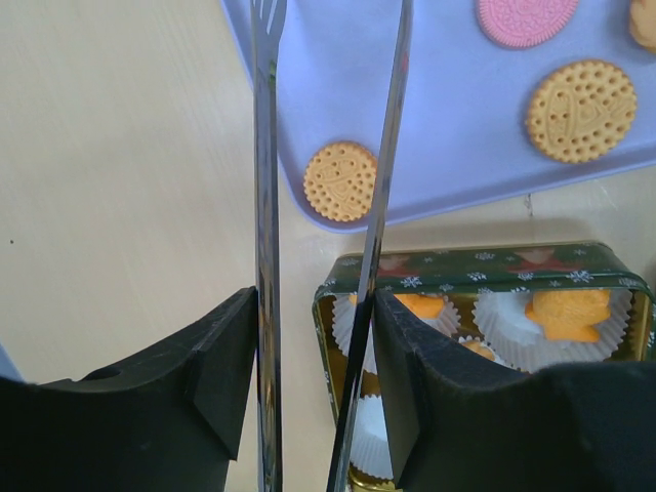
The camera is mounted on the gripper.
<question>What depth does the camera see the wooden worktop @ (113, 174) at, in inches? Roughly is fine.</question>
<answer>12 inches</answer>
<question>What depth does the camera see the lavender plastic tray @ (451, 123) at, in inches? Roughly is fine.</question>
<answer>9 inches</answer>
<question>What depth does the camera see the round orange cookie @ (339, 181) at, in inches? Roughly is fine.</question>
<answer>9 inches</answer>
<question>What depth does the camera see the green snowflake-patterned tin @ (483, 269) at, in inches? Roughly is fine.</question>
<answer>9 inches</answer>
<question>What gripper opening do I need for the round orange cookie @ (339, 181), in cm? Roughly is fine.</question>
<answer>4 centimeters</answer>
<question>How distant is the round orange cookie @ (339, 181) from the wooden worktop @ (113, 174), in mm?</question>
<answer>177 millimeters</answer>
